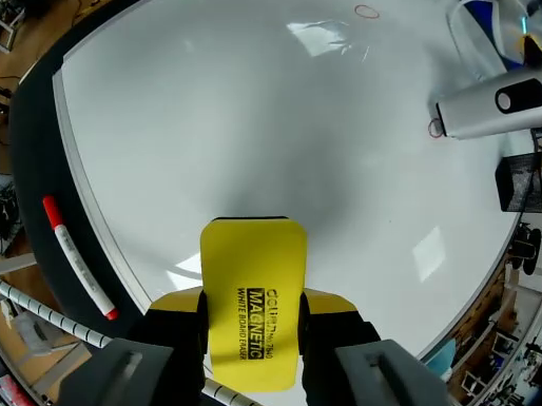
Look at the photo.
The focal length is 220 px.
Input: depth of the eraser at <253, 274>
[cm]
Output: 9.1
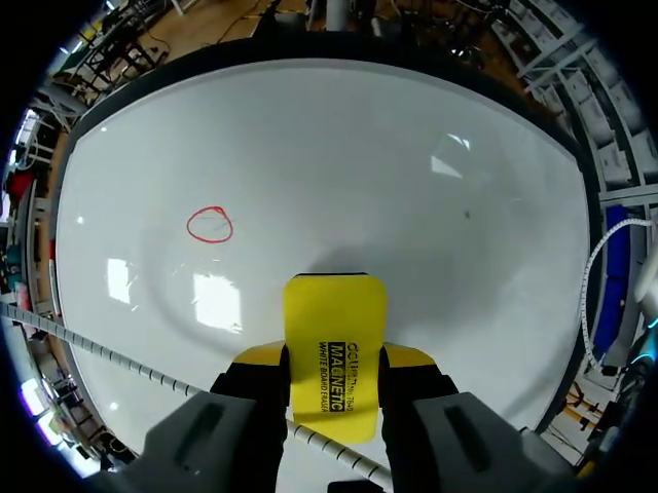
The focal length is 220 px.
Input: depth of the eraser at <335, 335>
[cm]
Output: 8.9
